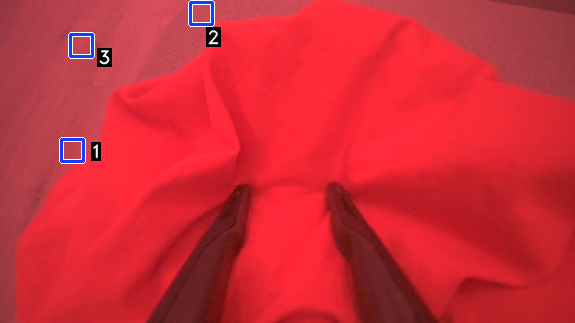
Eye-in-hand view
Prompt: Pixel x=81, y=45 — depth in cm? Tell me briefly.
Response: About 70.9 cm from the camera.

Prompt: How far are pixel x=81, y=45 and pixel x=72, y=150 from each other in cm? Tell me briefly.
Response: Around 40.5 cm, point to point.

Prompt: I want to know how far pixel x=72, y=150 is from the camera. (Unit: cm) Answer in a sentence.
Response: That's 58.8 cm.

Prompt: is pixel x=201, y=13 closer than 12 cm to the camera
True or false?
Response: False

